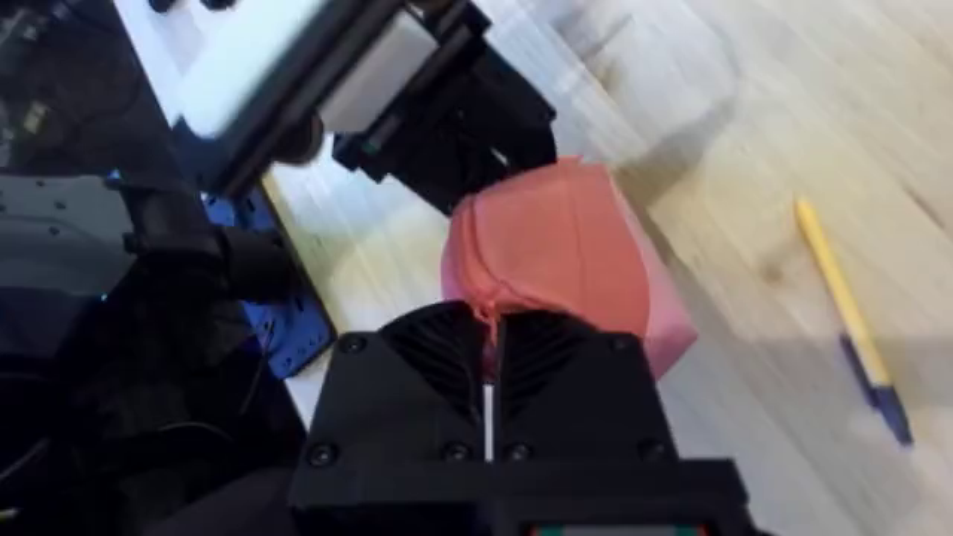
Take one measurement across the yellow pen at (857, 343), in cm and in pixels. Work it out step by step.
Actual span ~ 14.3 cm
Opposite edges: (794, 203), (903, 444)
Apparent span = sqrt((903 - 794)**2 + (444 - 203)**2) = 265 px
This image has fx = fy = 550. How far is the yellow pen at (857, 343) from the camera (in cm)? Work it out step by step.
Depth = focal length * actual span / apparent span = 550 * 14.3 / 265 = 29.7 cm
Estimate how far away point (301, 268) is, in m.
0.485
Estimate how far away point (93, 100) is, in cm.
199.5
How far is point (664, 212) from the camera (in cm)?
36.2
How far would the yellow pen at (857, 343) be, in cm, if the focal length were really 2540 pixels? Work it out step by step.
Depth = focal length * actual span / apparent span = 2540 * 14.3 / 265 = 137.1 cm
